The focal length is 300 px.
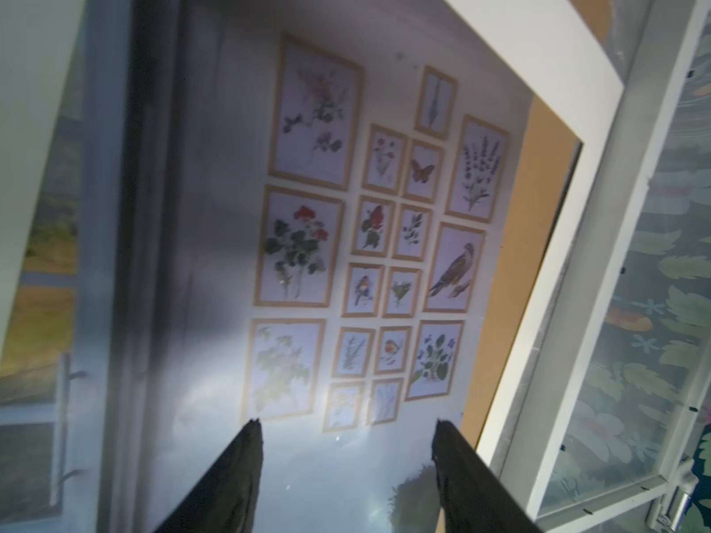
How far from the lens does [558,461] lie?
11.20 inches

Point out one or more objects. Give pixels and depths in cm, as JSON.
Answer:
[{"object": "brown backing board", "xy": [518, 240], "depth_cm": 19.5}]

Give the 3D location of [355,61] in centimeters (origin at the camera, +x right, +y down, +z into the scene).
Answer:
(0.0, -8.0, 12.5)

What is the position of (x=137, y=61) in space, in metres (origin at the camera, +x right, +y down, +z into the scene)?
(-0.069, -0.061, 0.094)

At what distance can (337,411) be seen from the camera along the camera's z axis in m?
0.155

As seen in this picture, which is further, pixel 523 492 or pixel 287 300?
pixel 523 492

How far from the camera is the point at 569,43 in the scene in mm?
180

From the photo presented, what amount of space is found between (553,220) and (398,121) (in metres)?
0.142

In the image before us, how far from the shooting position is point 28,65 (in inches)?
3.30

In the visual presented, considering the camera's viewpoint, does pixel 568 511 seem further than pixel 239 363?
Yes

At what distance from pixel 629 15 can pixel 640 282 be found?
0.707ft

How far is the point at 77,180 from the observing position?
9.3 cm

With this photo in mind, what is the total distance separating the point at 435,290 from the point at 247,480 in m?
0.124

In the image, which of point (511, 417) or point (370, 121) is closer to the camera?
point (370, 121)

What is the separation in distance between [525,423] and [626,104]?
236 millimetres

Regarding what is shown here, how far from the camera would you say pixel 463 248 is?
17.3cm

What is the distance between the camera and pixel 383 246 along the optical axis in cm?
14.8

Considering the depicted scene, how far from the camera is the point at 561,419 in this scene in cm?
22.3
